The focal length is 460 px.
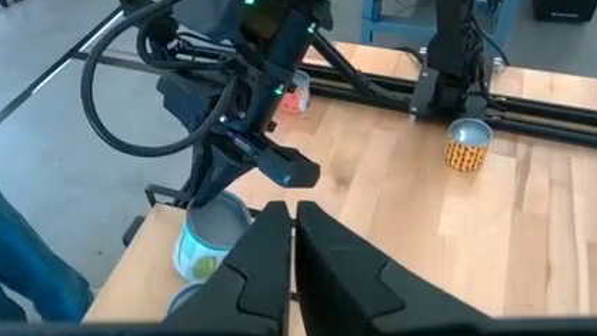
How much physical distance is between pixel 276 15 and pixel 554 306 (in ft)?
1.723

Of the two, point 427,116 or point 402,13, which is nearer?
point 427,116

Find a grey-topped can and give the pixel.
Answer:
[213, 238]

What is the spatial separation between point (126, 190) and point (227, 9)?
5.349ft

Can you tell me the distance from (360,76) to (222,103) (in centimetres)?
53.7

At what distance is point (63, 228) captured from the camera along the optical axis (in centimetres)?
169.7

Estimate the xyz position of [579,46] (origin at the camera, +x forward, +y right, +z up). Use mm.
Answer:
(2431, 1383, 606)

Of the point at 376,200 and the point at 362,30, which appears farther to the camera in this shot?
the point at 362,30

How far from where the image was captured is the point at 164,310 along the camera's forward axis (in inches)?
18.92

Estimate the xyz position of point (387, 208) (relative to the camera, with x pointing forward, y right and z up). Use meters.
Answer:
(0.744, 0.136, -0.061)

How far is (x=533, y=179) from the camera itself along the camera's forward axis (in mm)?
773

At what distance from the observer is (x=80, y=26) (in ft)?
9.045

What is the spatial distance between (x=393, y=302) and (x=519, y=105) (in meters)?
0.894

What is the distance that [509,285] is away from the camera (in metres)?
0.652

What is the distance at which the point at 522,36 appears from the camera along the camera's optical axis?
8.264 feet

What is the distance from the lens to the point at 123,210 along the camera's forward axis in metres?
1.743

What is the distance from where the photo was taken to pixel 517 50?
2.438m

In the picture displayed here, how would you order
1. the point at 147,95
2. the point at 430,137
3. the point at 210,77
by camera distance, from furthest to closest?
the point at 147,95 > the point at 430,137 > the point at 210,77
